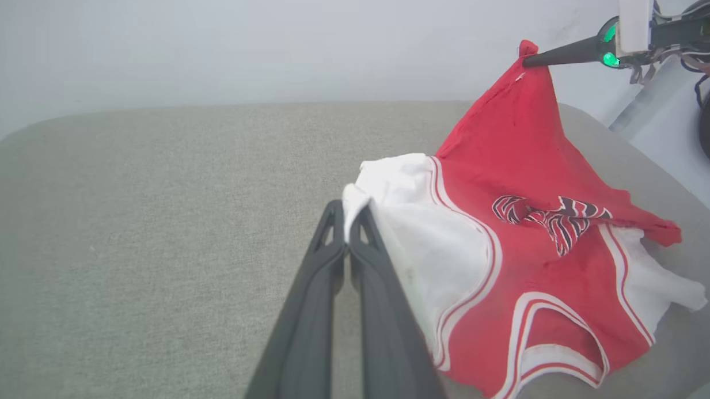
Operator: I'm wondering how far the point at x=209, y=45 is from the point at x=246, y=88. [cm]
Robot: approximately 10.2 cm
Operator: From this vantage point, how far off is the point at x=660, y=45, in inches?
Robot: approximately 9.0 in
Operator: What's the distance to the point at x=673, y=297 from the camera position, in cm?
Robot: approximately 30.0 cm
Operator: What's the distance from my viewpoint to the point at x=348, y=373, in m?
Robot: approximately 0.220 m
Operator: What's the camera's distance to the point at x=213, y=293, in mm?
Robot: approximately 243 mm
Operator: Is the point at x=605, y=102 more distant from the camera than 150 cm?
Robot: nope
